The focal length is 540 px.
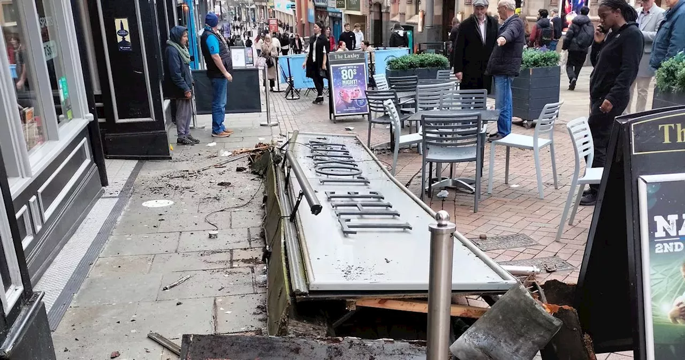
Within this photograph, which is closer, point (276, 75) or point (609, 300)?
point (609, 300)

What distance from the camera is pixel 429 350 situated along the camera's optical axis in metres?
1.91

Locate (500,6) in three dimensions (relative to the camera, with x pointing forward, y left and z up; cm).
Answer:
(734, -216, 237)

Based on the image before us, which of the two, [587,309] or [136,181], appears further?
[136,181]

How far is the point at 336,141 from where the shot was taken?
634cm

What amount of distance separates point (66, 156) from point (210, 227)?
59.1 inches

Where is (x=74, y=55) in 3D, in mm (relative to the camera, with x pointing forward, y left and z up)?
(5621, 2806, 1298)

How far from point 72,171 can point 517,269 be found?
424cm

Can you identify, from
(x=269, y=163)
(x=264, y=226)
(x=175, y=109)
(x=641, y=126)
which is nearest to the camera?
(x=641, y=126)

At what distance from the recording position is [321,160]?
5344 mm

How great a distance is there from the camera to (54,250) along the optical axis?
4.39 metres

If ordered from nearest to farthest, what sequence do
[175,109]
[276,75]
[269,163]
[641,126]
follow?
[641,126] < [269,163] < [175,109] < [276,75]

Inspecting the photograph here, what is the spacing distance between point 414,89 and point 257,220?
16.4ft

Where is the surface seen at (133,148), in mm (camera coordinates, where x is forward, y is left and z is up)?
(7559, 2944, 441)

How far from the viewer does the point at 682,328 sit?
7.41 feet

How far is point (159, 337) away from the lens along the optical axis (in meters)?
3.31

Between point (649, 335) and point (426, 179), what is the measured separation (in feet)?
14.6

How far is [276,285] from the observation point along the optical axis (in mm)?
3289

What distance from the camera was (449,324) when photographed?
190 centimetres

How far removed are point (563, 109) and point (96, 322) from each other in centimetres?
954

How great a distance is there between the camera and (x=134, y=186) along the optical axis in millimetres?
6516

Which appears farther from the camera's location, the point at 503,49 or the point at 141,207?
the point at 503,49

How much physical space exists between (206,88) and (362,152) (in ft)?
15.6
